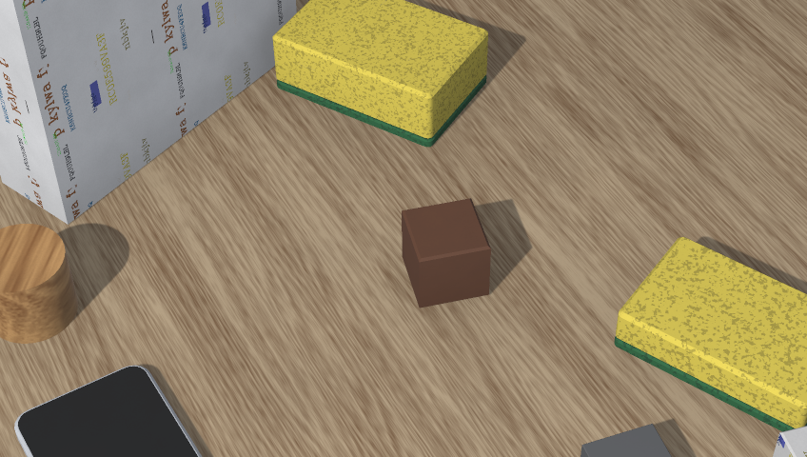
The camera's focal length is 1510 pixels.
- Checking: how far is the cylinder located at (34, 284) from my camera right now? (Unit: inches)
- Roughly 30.0 in.
- Pick the farther one: pixel (265, 11) or pixel (156, 425).
- Pixel (265, 11).
- What is the distance between the camera and the block located at (445, 252)? (Unit: inches)
- Roughly 30.6 in.
- Depth to pixel (87, 43), please. (Unit: inches)
- Roughly 31.1 in.
